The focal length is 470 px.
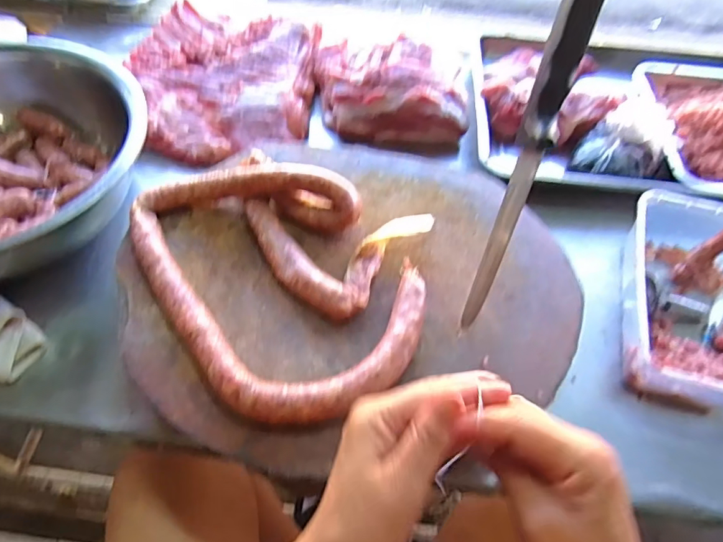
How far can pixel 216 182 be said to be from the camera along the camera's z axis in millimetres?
497

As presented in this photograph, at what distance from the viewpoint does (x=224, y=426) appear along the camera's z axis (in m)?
0.388

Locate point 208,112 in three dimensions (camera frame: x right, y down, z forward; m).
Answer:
(-0.233, -0.241, 0.702)

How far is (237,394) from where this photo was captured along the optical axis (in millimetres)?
378

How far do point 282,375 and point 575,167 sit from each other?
1.829 ft

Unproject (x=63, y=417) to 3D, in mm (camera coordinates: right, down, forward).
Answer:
(-304, 149, 473)

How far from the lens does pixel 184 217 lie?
1.679ft

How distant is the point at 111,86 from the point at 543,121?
526 mm

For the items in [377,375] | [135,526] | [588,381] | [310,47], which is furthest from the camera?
[310,47]

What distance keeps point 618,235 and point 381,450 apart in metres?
0.546

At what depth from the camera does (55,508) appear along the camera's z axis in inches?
40.10

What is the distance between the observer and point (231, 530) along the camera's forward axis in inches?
18.66

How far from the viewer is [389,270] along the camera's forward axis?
499 mm

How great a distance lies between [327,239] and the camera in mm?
511

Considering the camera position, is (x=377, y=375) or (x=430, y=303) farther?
(x=430, y=303)

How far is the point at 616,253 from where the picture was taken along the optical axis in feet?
2.107

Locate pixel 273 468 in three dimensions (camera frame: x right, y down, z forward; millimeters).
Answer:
(-70, 156, 374)

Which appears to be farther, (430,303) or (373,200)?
(373,200)

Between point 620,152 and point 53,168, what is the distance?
77.9cm

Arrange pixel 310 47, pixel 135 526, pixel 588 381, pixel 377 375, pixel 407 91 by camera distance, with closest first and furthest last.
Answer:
pixel 377 375
pixel 135 526
pixel 588 381
pixel 407 91
pixel 310 47

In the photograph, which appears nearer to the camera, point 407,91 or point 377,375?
point 377,375

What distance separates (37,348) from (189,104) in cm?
40.2

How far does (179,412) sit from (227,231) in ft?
0.652
